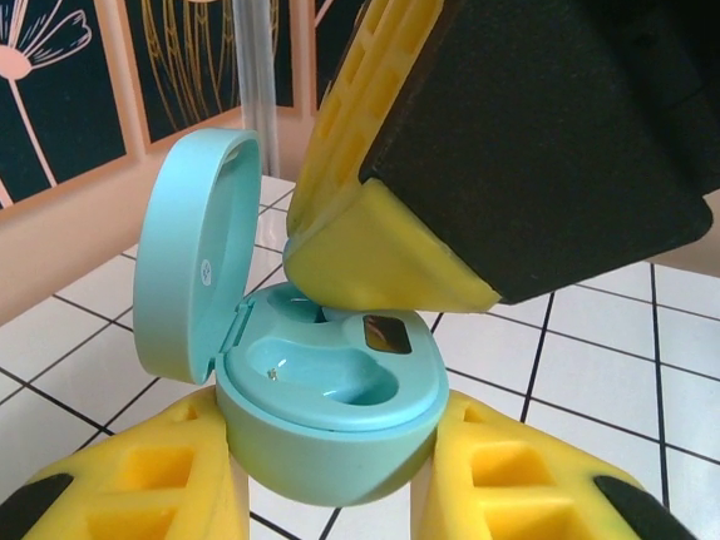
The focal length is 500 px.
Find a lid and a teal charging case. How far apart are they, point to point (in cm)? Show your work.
Lid: at (200, 226), depth ≈ 7.2 cm
Teal charging case: at (373, 365), depth ≈ 8.3 cm
Offset across the image ≈ 3.5 cm
Depth offset = 8.3 − 7.2 = 1.1 cm
Total distance = √(offset across the image² + depth offset²) = √(3.5² + 1.1²) = 3.7 cm
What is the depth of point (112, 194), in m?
0.627
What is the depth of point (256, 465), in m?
0.075
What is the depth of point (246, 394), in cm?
7.4
